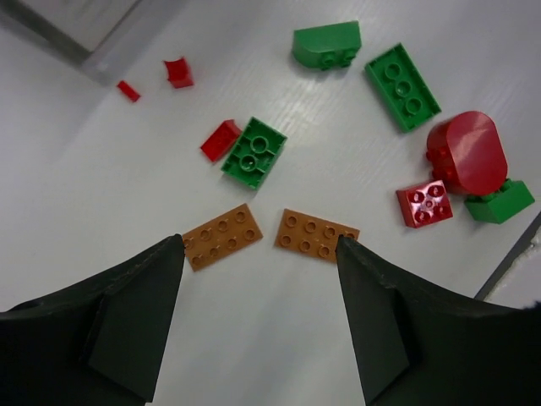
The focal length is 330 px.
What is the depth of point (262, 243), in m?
0.276
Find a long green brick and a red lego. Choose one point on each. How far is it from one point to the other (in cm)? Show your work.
Long green brick: at (393, 74), depth ≈ 26.3 cm
Red lego: at (467, 156), depth ≈ 24.3 cm
Offset in the image plane ≈ 8.3 cm
Depth offset = 26.3 - 24.3 = 2.0 cm
Total distance = sqrt(offset in the image plane^2 + depth offset^2) = sqrt(8.3^2 + 2.0^2) = 8.5 cm
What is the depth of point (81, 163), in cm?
27.3
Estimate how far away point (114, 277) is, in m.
0.096
